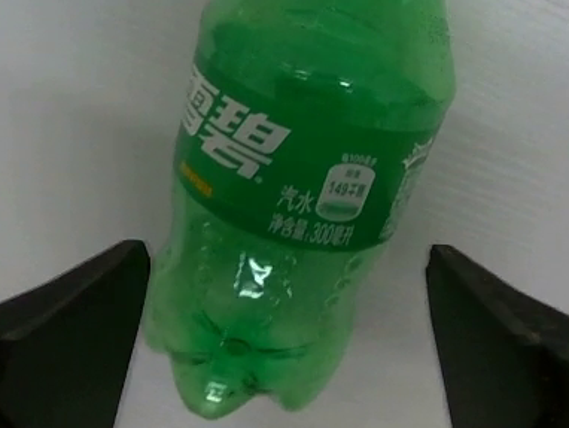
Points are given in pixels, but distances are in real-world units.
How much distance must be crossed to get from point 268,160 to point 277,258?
2.5 cm

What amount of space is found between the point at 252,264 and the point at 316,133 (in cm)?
3.7

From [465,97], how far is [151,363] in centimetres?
15.7

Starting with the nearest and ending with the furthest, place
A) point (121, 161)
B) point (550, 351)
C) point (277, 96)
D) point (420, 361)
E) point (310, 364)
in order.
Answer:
1. point (550, 351)
2. point (277, 96)
3. point (310, 364)
4. point (121, 161)
5. point (420, 361)

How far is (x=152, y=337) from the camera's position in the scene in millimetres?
171

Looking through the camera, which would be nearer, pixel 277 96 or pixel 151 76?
pixel 277 96

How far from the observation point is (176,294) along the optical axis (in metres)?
0.154

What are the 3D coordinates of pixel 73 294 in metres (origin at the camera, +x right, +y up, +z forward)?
(-0.038, -0.015, 0.108)

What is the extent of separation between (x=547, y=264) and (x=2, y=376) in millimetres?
164

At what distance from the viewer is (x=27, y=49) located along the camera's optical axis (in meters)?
0.179

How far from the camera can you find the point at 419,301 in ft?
0.667

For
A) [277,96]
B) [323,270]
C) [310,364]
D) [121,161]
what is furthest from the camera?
[121,161]

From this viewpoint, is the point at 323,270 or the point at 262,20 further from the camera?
the point at 323,270

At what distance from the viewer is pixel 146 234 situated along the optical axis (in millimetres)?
206

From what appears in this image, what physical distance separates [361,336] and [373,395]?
0.030 m

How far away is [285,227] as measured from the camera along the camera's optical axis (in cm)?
12.6

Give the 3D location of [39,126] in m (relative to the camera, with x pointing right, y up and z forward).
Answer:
(-0.080, 0.029, 0.191)

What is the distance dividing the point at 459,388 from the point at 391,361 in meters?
0.105

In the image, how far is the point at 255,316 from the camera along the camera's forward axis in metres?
0.148

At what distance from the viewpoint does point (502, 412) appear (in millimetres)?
89

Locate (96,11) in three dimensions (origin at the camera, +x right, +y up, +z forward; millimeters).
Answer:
(-55, 59, 170)

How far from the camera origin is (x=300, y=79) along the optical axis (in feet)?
0.369

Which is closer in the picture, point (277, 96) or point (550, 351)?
point (550, 351)
